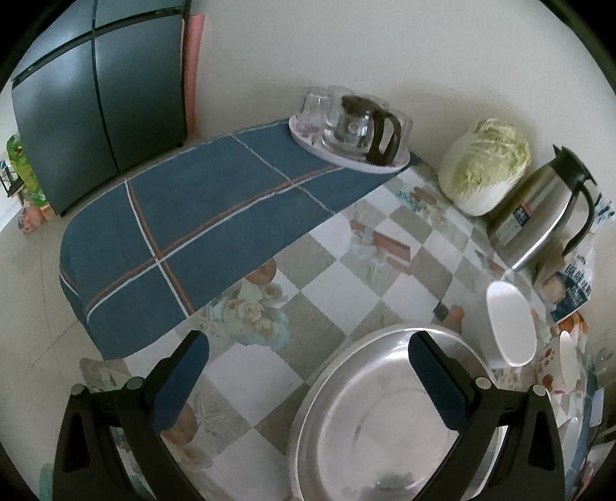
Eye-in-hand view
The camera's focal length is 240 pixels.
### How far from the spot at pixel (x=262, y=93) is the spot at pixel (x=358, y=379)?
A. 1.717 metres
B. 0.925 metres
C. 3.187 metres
B

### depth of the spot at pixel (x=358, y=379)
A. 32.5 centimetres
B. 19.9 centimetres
B

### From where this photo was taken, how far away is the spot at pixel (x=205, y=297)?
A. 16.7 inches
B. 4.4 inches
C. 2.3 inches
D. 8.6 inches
D

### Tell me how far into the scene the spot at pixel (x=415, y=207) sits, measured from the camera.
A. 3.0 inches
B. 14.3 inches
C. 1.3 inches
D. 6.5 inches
B

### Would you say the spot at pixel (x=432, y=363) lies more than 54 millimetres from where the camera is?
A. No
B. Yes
B

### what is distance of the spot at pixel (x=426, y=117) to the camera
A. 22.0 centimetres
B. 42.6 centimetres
B

